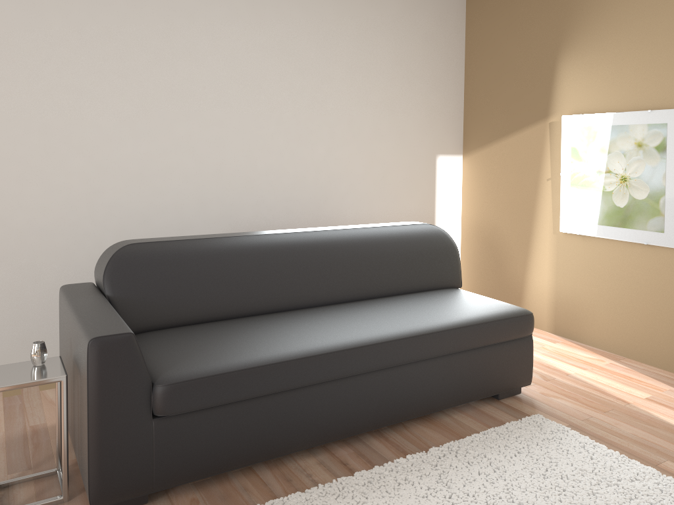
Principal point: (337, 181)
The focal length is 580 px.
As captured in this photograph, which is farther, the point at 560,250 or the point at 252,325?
the point at 560,250

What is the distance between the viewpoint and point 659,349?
3507mm

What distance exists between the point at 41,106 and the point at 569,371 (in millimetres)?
3425

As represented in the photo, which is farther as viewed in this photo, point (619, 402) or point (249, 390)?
point (619, 402)

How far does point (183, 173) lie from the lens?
3.71 m

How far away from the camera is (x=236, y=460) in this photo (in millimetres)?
2231

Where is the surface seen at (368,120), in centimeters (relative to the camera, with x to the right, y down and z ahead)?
(24, -46, 442)

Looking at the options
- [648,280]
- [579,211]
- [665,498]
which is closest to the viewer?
[665,498]

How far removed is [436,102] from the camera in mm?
4759

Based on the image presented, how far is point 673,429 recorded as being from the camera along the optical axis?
273 cm

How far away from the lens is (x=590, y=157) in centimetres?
386

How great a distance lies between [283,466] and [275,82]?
2.48 metres

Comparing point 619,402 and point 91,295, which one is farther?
point 619,402

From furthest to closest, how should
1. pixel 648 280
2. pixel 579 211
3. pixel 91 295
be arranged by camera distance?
pixel 579 211
pixel 648 280
pixel 91 295

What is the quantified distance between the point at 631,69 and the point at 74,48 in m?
3.38

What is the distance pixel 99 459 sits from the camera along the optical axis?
1967 mm

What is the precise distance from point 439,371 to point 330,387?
0.60 m

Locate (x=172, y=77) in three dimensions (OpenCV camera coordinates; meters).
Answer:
(-1.04, -0.65, 3.64)

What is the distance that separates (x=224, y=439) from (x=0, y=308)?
1784 millimetres

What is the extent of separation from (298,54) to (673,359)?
3.06 metres

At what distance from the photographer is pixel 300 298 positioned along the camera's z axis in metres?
2.97

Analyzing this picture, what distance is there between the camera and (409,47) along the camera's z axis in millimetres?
4591

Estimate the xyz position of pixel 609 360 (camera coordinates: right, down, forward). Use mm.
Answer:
(1711, 1129, 3634)
